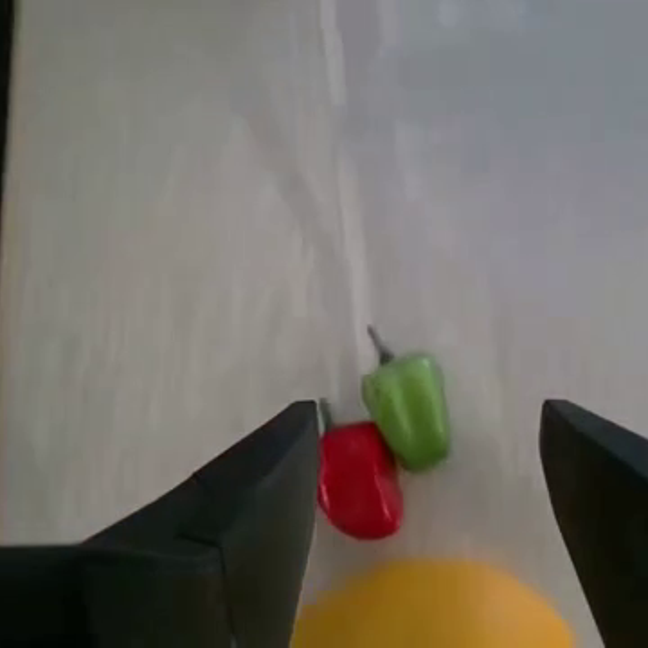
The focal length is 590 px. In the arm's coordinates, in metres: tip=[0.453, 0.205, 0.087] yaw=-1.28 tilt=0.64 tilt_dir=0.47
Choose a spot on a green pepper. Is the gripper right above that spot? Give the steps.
Green pepper: at (411, 405)
Going straight down, the gripper lands at: (452, 450)
Offset right in the image ≈ -0.012 m
Offset up in the image ≈ 0.013 m
Image right, in the arm's axes = (cos(yaw), sin(yaw)) = (cos(-1.28), sin(-1.28)) = (0.287, -0.958)
Image up, in the arm's axes = (-sin(yaw), cos(yaw)) = (0.958, 0.287)
Move = offset right × image right + offset up × image up = -0.012 × (0.287, -0.958) + 0.013 × (0.958, 0.287) = (0.009, 0.015) m
Target = tip + move = (0.453, 0.205) + (0.009, 0.015) = (0.462, 0.220) m
Length of the move = √(0.009² + 0.015²) = 0.017 m
Lined up (within 0.02 m)? 0.017 < 0.02, so yes
